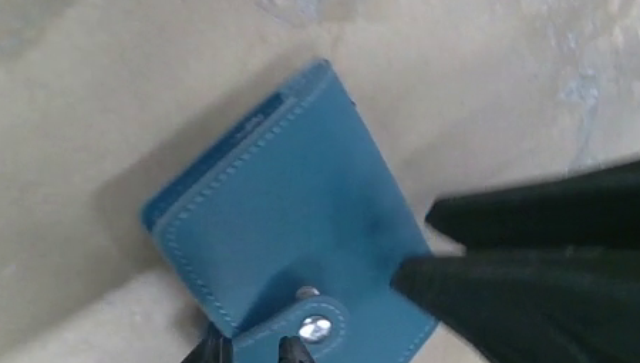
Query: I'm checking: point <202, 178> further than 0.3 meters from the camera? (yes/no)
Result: No.
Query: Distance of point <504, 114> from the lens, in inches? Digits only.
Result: 10.1
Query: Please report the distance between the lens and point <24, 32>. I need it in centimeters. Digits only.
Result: 14.7
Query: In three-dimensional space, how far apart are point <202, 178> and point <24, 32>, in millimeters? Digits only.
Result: 56
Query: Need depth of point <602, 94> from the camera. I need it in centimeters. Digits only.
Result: 29.7
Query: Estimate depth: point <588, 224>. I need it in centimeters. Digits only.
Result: 17.5
